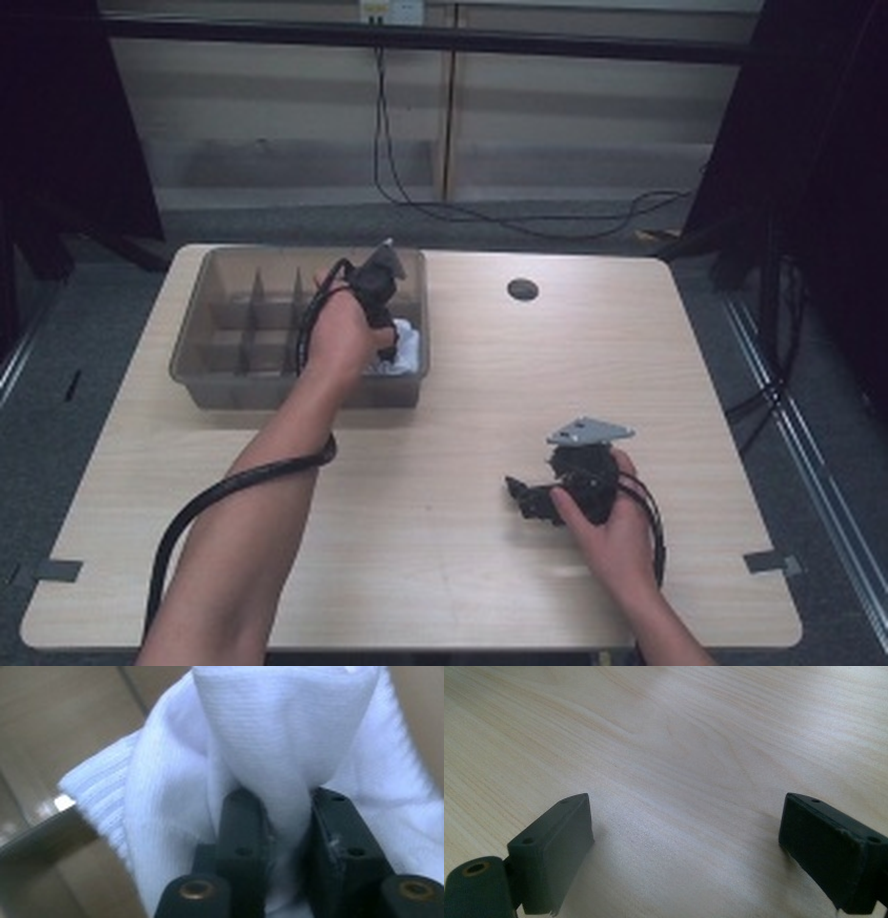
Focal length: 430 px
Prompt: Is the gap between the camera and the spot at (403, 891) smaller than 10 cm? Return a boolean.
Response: True

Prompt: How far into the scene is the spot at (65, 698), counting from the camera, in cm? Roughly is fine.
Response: 16 cm

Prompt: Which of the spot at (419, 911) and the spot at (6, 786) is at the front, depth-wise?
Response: The spot at (419, 911)

